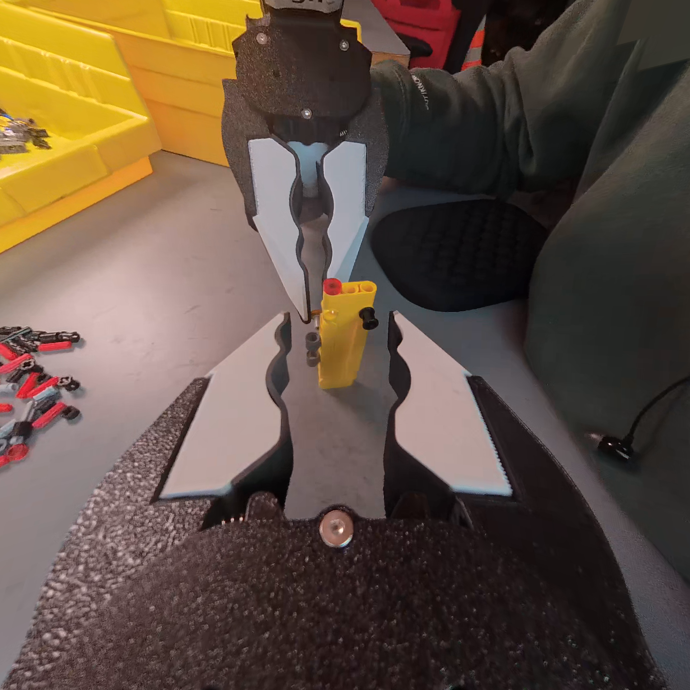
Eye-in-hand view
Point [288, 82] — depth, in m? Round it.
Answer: 0.15 meters.
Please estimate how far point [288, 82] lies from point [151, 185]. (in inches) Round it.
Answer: 9 inches.
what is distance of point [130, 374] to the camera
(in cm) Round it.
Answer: 18 centimeters.
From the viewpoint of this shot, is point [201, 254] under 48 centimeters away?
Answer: Yep.
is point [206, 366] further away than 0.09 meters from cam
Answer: Yep.
